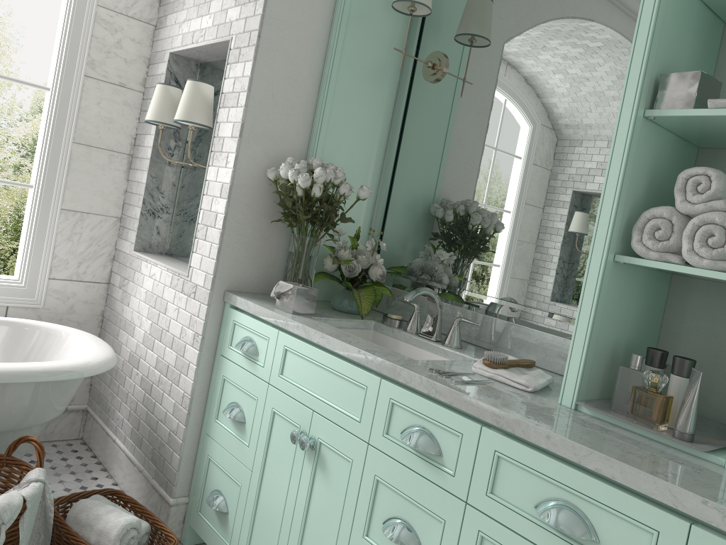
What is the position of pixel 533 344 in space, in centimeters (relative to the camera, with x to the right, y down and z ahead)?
(65, 37, 238)

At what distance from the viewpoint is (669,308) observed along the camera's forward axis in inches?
80.2

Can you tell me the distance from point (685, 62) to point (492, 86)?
0.92m

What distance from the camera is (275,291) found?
2533mm

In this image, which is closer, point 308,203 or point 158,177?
point 308,203

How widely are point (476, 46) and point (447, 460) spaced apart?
184cm

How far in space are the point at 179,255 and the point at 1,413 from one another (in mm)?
1209

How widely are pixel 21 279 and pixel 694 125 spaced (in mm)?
3201

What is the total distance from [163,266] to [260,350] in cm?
88

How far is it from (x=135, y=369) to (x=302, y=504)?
143 centimetres

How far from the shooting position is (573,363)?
70.4 inches

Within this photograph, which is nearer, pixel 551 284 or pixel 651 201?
pixel 651 201

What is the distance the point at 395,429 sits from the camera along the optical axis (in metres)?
1.90

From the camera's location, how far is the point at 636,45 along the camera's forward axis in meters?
1.77

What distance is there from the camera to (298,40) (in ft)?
9.20

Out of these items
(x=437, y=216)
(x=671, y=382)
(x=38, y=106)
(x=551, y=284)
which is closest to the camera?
(x=671, y=382)

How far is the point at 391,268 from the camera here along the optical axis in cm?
303

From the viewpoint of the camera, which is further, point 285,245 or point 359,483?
point 285,245

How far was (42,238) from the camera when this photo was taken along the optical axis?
11.1 feet

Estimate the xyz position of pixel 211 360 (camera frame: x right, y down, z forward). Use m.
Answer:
(-0.67, 0.50, 2.77)

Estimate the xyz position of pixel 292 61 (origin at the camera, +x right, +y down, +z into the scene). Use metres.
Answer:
(-0.31, -0.82, 2.80)

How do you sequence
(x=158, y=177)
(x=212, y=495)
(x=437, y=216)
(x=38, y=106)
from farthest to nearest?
(x=38, y=106), (x=158, y=177), (x=437, y=216), (x=212, y=495)

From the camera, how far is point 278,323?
242cm
